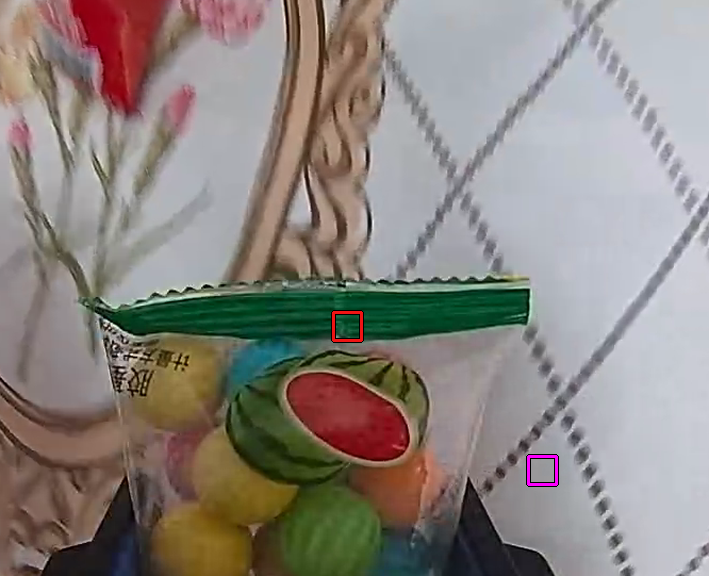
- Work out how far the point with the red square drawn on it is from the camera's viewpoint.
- About 9.2 centimeters.
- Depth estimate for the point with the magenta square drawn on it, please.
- About 15.2 centimeters from the camera.
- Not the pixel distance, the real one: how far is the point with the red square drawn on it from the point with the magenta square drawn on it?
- Straight line: 8.6 centimeters.
